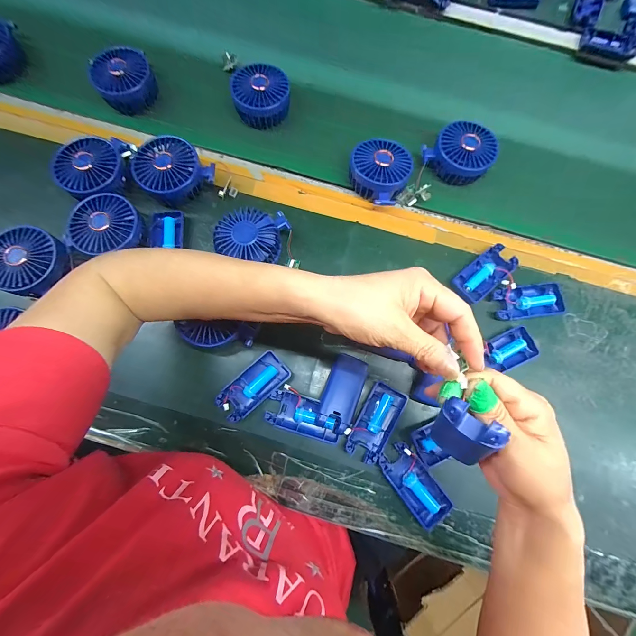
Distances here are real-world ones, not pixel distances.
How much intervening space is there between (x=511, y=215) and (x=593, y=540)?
49.7cm

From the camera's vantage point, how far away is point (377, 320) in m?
0.22

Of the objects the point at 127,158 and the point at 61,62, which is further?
the point at 61,62

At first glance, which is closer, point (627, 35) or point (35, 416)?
point (35, 416)

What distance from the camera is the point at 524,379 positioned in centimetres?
39.2

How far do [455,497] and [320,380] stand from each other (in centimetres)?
21.1

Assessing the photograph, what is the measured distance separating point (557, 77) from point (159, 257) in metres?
0.69

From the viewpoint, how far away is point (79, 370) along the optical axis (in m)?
0.19

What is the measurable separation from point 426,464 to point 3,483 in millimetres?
366

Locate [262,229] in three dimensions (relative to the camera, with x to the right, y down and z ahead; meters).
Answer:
(-0.071, -0.111, 0.382)

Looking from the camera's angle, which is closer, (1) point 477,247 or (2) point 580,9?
(1) point 477,247

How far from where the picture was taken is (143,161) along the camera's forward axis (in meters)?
0.39

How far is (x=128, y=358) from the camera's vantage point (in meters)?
0.36

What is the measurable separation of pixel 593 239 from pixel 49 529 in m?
0.77

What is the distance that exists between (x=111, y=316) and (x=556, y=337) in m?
0.52

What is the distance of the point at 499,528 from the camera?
257 mm

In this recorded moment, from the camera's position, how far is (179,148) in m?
0.40

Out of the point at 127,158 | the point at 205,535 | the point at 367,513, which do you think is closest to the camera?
the point at 205,535

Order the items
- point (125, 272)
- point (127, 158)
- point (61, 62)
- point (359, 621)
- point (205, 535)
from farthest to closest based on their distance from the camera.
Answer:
point (359, 621) > point (61, 62) > point (127, 158) > point (125, 272) > point (205, 535)

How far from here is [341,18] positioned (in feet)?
1.75

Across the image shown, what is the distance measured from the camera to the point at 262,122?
0.47 metres

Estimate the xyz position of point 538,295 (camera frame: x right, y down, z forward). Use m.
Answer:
(0.294, -0.028, 0.406)

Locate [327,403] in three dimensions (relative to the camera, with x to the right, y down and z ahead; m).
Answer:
(0.012, 0.104, 0.353)
